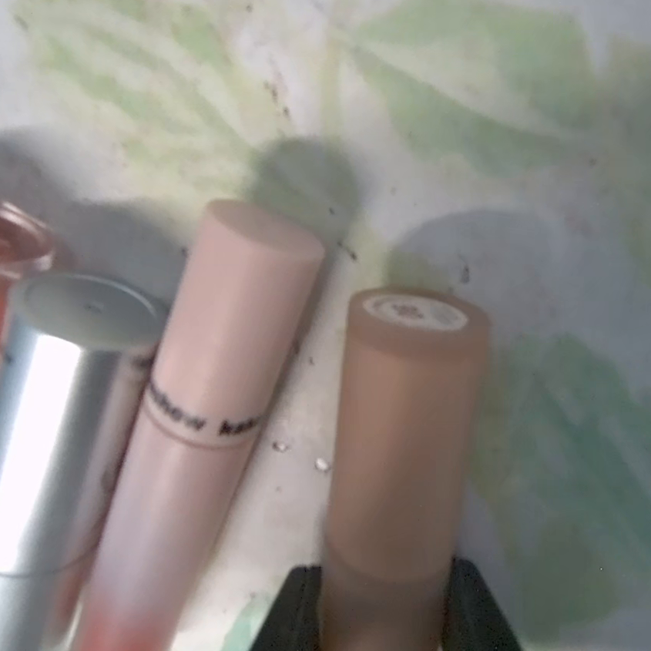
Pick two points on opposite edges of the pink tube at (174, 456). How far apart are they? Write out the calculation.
True size ≈ 1.9 cm
Endpoints: (129, 441), (243, 479)
Apparent size = √((243 − 129)² + (479 − 441)²) = 120 px
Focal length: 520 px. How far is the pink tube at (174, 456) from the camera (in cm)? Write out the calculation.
Depth = focal length × true size / apparent size = 520 × 1.9 / 120 = 8.2 cm
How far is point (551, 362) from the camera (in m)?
0.084
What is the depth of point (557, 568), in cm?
9.2
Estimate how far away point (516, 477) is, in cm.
8.9
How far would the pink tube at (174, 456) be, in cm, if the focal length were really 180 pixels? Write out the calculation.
Depth = focal length × true size / apparent size = 180 × 1.9 / 120 = 2.9 cm
